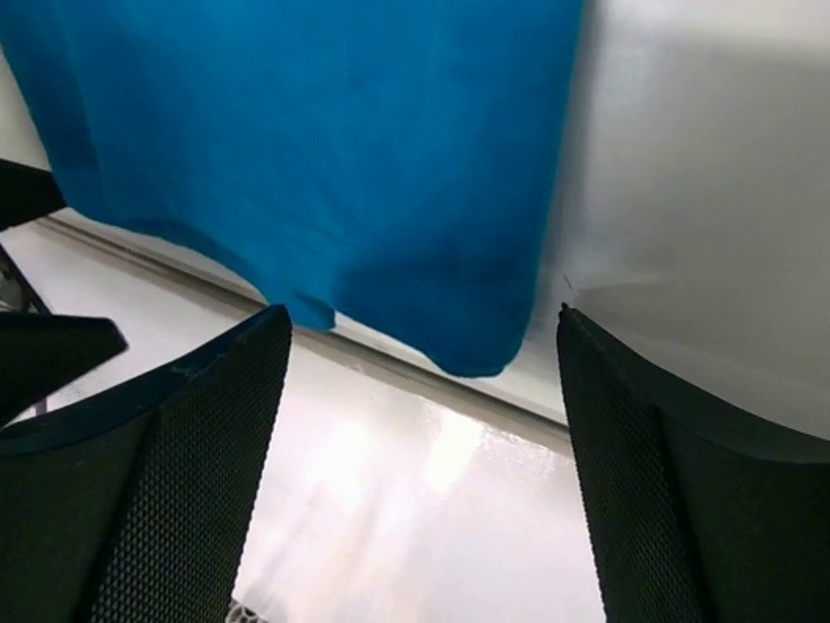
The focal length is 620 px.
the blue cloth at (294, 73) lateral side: left
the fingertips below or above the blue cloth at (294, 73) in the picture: below
